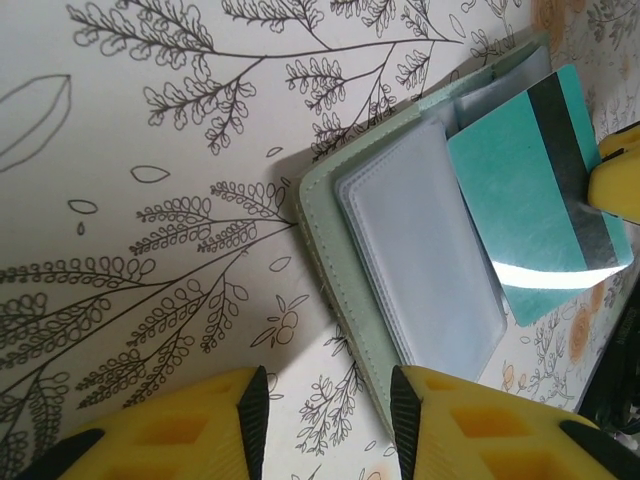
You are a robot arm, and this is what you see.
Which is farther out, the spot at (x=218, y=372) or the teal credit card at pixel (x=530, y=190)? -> The teal credit card at pixel (x=530, y=190).
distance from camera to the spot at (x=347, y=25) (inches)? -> 4.1 inches.
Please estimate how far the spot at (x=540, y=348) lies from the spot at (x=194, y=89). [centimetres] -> 22.5 centimetres.
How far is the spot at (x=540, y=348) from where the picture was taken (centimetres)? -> 21.9 centimetres.
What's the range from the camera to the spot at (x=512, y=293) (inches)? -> 6.1 inches.
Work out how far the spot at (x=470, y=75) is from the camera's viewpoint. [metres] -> 0.141 metres.
